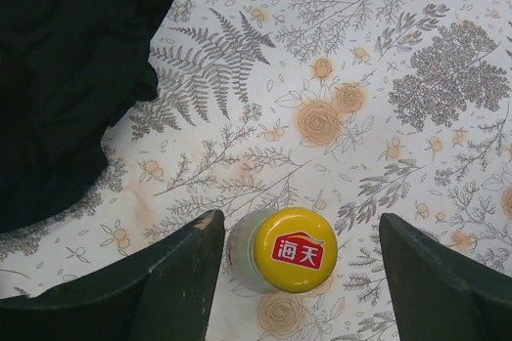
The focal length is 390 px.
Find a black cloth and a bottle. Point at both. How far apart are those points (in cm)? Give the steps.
Black cloth: at (84, 1), depth ≈ 28.1 cm
Bottle: at (278, 249), depth ≈ 14.4 cm
Offset across the image ≈ 22.0 cm
Depth offset = 28.1 - 14.4 = 13.7 cm
Distance = √(offset across the image² + depth offset²) = √(22.0² + 13.7²) = 25.9 cm
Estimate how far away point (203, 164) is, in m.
0.333
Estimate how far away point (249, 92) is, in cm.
35.4
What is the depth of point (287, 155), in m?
0.349
